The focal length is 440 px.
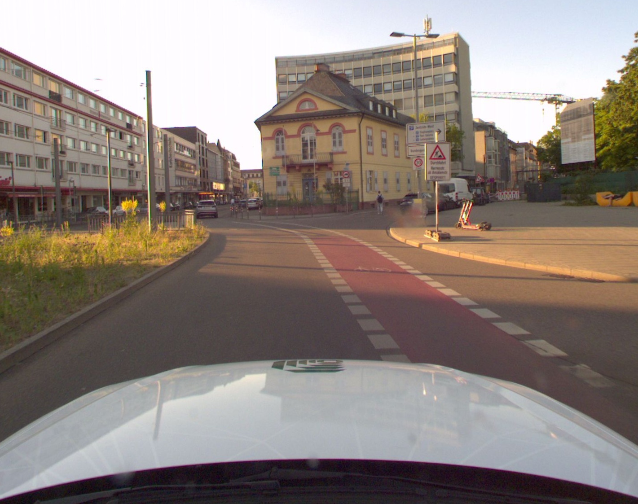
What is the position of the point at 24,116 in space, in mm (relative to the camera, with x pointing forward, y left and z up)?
(40050, 28740, 13018)

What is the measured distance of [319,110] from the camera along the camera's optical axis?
3970 centimetres

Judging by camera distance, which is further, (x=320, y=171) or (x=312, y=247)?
(x=320, y=171)

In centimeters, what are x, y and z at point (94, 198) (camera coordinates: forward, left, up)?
(5668, 3011, 707)

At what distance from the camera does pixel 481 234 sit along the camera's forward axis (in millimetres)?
16389

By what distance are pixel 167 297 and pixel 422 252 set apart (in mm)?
7938

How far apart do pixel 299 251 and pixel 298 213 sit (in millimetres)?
21332

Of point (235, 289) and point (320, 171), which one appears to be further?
point (320, 171)

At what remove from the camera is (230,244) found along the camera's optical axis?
50.0 feet

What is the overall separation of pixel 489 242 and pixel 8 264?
12876 millimetres

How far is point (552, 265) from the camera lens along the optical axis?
31.1ft

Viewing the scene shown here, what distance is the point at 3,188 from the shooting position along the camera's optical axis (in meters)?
35.2

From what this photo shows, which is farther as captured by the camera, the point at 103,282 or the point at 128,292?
the point at 103,282

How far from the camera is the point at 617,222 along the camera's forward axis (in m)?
19.9

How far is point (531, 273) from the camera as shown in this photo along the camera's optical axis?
30.7 feet

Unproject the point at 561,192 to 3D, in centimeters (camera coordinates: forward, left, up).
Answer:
(3855, -2112, 522)

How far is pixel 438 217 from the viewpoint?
90.9 feet

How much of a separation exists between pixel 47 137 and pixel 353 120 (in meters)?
32.3

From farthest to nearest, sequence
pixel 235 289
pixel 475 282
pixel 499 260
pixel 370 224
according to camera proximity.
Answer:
pixel 370 224
pixel 499 260
pixel 475 282
pixel 235 289

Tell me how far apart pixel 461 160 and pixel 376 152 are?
36.2 m

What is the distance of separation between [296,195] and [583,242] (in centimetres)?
3032

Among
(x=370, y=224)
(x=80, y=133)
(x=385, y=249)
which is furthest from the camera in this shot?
(x=80, y=133)

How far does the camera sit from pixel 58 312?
583cm
